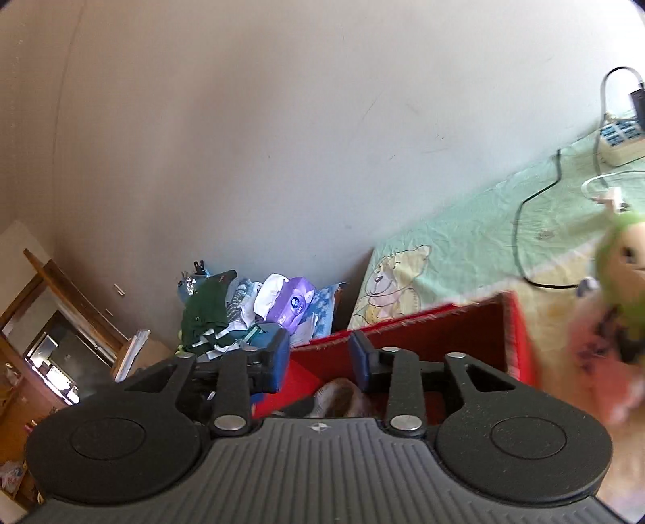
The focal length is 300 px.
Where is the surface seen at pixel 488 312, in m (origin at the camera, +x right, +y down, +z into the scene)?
(0.125, 0.037, 0.197)

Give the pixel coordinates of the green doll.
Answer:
[617, 290]

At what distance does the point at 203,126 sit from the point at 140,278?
94.9cm

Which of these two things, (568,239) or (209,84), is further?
(209,84)

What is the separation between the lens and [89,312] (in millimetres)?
1842

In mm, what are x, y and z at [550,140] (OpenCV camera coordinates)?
(471, -249, 448)

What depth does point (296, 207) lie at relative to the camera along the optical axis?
2.541 feet

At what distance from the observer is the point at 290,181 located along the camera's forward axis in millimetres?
727

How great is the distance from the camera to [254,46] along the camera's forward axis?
522 mm

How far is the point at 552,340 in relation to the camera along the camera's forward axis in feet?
0.77

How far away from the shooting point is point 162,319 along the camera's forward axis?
150.0 centimetres

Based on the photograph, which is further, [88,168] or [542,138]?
[88,168]

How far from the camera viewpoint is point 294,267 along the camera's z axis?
0.92 m

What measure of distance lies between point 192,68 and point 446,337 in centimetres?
77.3

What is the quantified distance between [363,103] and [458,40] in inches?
9.45

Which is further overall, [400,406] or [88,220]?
[88,220]

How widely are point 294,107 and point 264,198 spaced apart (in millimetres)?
266

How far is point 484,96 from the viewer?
0.46 metres
